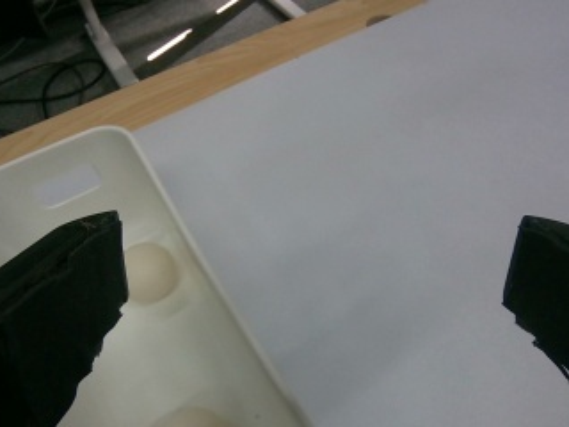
**Question:** Which is closer to where the photo was taken from, point (232,212) or the egg located at (150,273)? Don't guess: give "unknown" if it isn't shown.
**Answer:** the egg located at (150,273)

**Question:** Tell me the distance between the camera and point (52,47).
**Answer:** 62.1 in

**Question:** Between point (201,370) and point (505,132), which is nearer the lens?
**Answer:** point (201,370)

